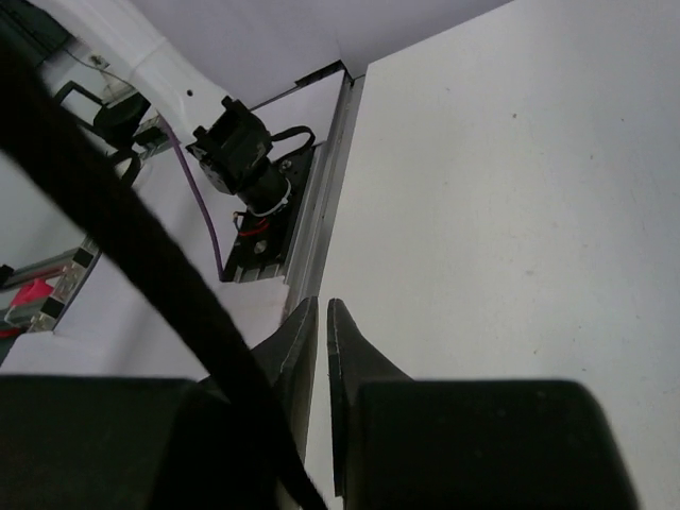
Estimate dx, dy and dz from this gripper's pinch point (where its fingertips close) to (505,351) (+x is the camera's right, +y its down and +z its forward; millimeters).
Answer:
(127, 49, 155)

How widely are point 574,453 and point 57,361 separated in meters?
0.778

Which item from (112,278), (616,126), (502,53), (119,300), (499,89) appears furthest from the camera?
(112,278)

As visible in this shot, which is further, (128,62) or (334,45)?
(334,45)

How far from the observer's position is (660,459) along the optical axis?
0.227m

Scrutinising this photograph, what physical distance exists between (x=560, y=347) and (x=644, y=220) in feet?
0.390

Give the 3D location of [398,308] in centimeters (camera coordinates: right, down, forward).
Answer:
(5.3, 4.2, 37.4)

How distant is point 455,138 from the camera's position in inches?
18.52

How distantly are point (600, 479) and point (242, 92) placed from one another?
0.863m

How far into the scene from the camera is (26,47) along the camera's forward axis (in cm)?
220.4

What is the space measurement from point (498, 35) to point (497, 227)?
0.327m

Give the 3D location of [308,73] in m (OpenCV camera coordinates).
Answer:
(-0.057, -0.340, 0.750)

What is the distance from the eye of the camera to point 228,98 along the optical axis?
45.3 centimetres

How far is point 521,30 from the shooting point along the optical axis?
1.728 feet

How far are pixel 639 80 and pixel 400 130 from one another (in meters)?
0.252

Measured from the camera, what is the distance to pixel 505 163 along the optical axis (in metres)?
0.410

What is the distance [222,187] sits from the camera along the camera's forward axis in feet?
1.636

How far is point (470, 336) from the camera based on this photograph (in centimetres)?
32.5

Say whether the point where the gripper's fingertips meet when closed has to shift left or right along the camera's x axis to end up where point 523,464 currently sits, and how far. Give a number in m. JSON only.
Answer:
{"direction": "right", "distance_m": 0.020}

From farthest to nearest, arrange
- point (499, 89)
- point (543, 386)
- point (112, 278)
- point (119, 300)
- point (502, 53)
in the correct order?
point (112, 278) → point (119, 300) → point (502, 53) → point (499, 89) → point (543, 386)

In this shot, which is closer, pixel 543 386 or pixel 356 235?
pixel 543 386

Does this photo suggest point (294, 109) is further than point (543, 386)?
Yes

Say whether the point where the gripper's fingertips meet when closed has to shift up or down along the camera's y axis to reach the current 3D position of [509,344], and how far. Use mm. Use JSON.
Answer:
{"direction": "down", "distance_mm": 45}

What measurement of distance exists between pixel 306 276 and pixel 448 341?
19.1 centimetres

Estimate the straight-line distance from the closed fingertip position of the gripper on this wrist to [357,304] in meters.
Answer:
0.256

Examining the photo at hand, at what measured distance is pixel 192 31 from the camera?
71.0 cm

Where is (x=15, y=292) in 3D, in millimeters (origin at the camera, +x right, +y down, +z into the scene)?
(-706, 68, 893)
